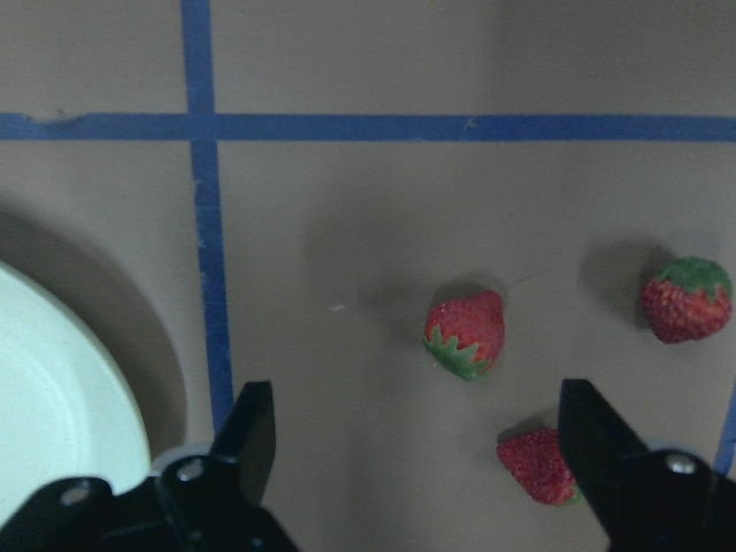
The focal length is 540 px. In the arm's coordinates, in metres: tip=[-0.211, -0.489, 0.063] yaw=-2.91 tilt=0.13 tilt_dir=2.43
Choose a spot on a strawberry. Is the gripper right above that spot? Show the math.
Strawberry: pixel (685, 299)
Spot straight below the gripper: (395, 314)
Gap right in the image ≈ 0.109 m
Gap up in the image ≈ 0.012 m
Image right, in the arm's axes = (cos(yaw), sin(yaw)) = (cos(-2.91), sin(-2.91)) = (-0.973, -0.230)
Image up, in the arm's axes = (-sin(yaw), cos(yaw)) = (0.230, -0.973)
Move = gap right × image right + gap up × image up = 0.109 × (-0.973, -0.230) + 0.012 × (0.230, -0.973) = (-0.103, -0.037) m
New position = tip + move = (-0.211, -0.489) + (-0.103, -0.037) = (-0.314, -0.526) m
Length of the move = √((-0.103)² + (-0.037)²) = 0.109 m
Lined up (within 0.02 m)? 0.109 ≥ 0.02, so no
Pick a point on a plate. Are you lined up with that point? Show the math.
Plate: pixel (70, 414)
Spot straight below the gripper: (395, 314)
Gap right in the image ≈ -0.137 m
Gap up in the image ≈ -0.036 m
Image right, in the arm's axes = (cos(yaw), sin(yaw)) = (cos(-2.91), sin(-2.91)) = (-0.973, -0.230)
Image up, in the arm's axes = (-sin(yaw), cos(yaw)) = (0.230, -0.973)
Move = gap right × image right + gap up × image up = -0.137 × (-0.973, -0.230) + (-0.036) × (0.230, -0.973) = (0.125, 0.067) m
New position = tip + move = (-0.211, -0.489) + (0.125, 0.067) = (-0.086, -0.422) m
Length of the move = √(0.125² + 0.067²) = 0.142 m
Lined up (within 0.02 m)? 0.142 ≥ 0.02, so no
